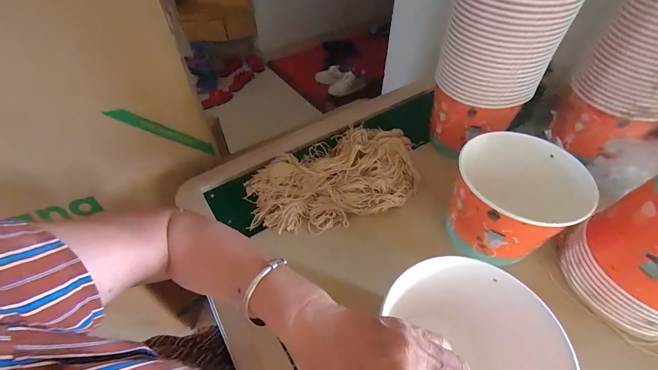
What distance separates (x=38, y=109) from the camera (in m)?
0.503

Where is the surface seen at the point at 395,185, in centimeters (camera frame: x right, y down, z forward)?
(11.5, 0.0, 53.3)

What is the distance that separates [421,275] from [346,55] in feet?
5.601

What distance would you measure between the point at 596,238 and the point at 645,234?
6.6 centimetres

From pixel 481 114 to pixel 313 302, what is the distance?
1.422 feet

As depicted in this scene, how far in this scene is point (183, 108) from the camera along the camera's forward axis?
561 millimetres

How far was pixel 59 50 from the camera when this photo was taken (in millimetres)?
433

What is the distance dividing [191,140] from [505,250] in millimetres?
583

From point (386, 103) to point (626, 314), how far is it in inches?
20.90

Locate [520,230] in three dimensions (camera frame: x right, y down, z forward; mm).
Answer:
(233, 55, 377)

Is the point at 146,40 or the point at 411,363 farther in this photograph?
the point at 146,40

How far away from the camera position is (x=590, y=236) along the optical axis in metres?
0.422

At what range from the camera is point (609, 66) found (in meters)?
0.484

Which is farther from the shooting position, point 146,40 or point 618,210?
point 146,40

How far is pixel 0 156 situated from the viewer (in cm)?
52.9

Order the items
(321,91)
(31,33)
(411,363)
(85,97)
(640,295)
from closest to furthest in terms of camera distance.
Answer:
(411,363) < (640,295) < (31,33) < (85,97) < (321,91)

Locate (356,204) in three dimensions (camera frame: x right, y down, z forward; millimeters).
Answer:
(46, 33, 513)

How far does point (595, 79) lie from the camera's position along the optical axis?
1.658 feet

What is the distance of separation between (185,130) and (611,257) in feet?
2.278

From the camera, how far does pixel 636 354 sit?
38.9cm

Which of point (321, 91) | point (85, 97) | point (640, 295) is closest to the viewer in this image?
point (640, 295)

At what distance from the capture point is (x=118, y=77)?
48.8 cm

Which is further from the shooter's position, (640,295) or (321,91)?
(321,91)
